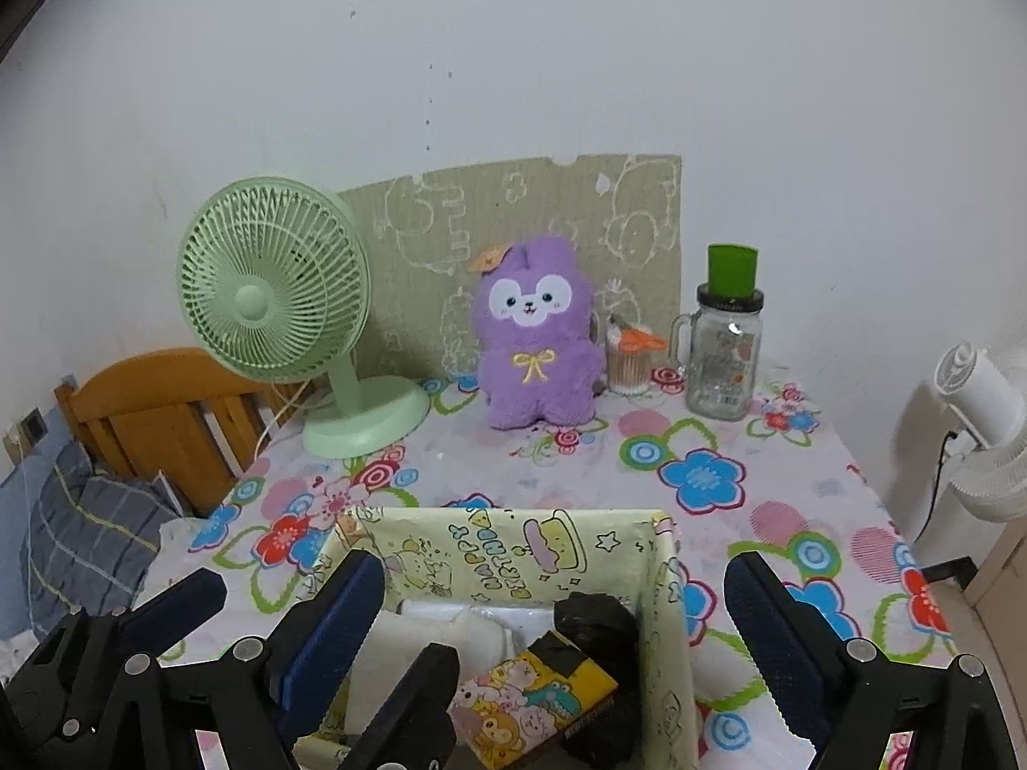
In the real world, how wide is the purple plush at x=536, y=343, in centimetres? About 12.5 centimetres
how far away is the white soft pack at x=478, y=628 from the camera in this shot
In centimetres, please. About 22.1 centimetres
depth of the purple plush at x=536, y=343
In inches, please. About 17.9 inches
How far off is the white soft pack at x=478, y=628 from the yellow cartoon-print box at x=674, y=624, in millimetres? About 105 millimetres
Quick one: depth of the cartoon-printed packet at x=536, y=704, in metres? About 0.179 metres
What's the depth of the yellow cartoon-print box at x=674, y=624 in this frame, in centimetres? About 17.8 centimetres
